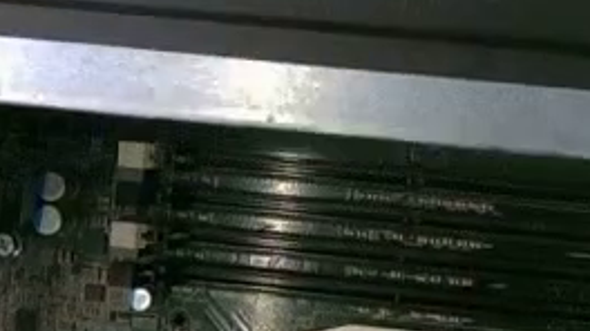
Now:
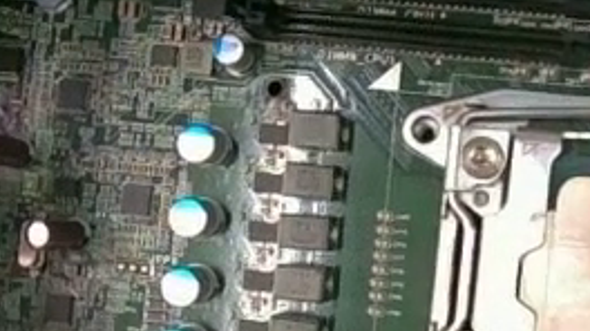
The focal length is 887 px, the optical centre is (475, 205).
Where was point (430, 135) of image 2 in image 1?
out of view
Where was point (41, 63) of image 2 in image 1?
[0, 297]
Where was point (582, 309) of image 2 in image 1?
out of view
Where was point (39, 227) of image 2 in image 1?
out of view
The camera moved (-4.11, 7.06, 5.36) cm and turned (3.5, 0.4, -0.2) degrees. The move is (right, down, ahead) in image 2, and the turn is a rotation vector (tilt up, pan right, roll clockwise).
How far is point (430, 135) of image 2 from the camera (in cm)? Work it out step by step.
Same point in image 1: out of view, so can't triangulate
Depth by eye ≈ 18.7 cm
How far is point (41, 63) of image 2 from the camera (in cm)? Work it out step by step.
Same point in image 1: (0, 297)
Lens distortion: small
Without the rotation = (0, 297) rotated by (-3.5, -0.4, 0.2) degrees = (-12, 351)
Shift in y = 351 − 63 = 288 px
Pixels from centre = 351 − 205 = 146 px
Depth = (focal length × move down − pixels from centre × move ahead) ÷ shift = (887 × 7.06 − 146 × 5.36) ÷ 288 = (6262.22 − 782.56) ÷ 288 = 5479.66 ÷ 288 = 19.0 cm
